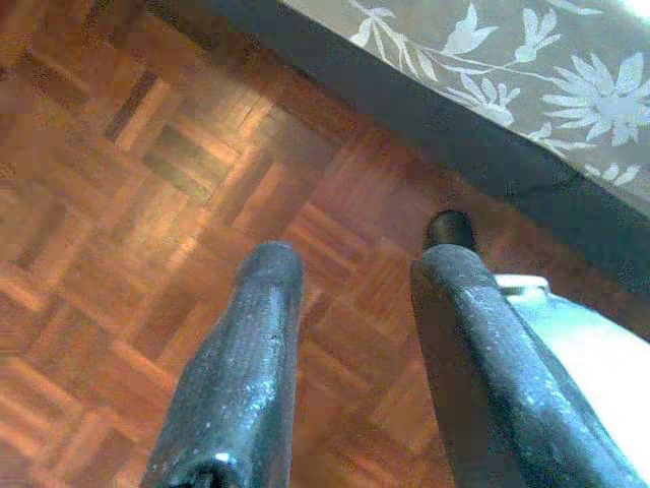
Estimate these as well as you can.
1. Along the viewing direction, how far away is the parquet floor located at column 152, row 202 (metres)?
0.655 metres.
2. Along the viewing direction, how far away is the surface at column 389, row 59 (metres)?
0.328 metres.
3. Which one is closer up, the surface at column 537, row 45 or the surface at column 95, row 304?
The surface at column 537, row 45.
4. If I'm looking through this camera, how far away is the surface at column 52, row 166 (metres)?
0.662 metres.
